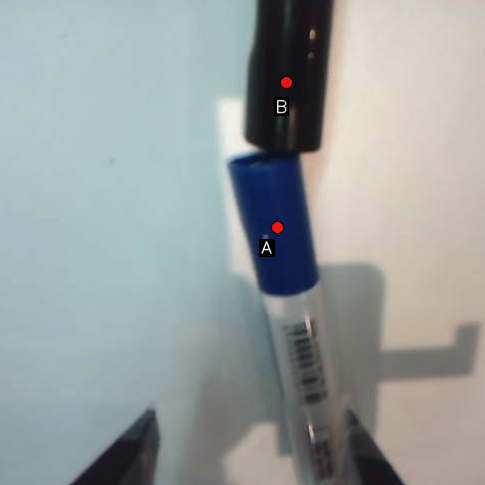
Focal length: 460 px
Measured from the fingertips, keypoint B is 0.071 m away.
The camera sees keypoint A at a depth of 0.104 m.
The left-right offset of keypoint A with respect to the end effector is 0.005 m to the right.
